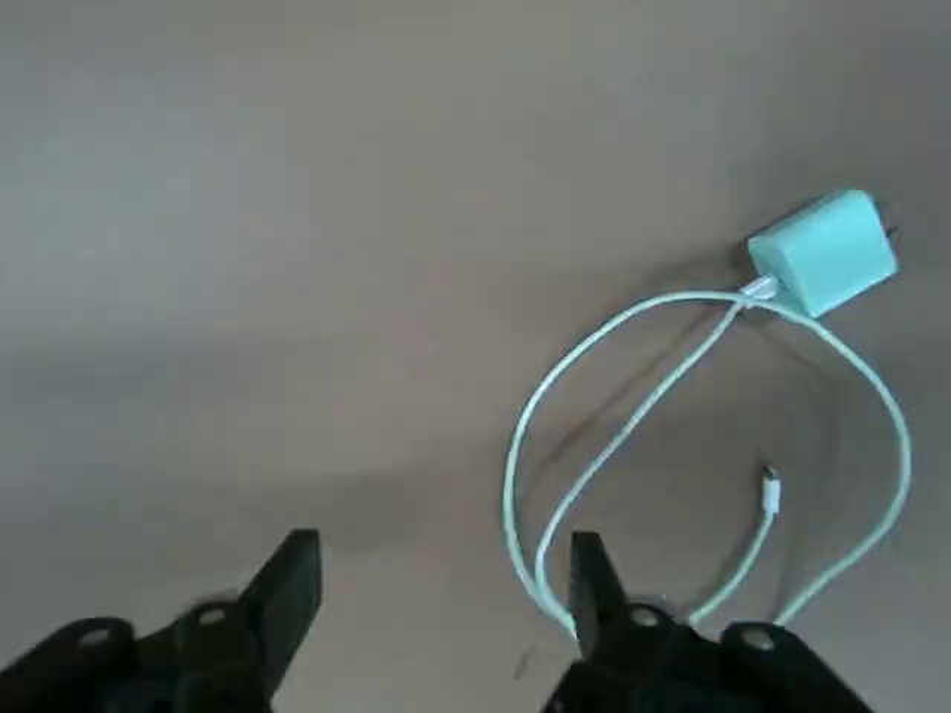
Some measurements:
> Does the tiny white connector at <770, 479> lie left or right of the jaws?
right
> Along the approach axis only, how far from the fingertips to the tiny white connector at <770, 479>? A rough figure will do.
approximately 13cm
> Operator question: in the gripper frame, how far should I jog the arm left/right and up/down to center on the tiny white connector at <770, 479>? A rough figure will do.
15cm to the right; 2cm down
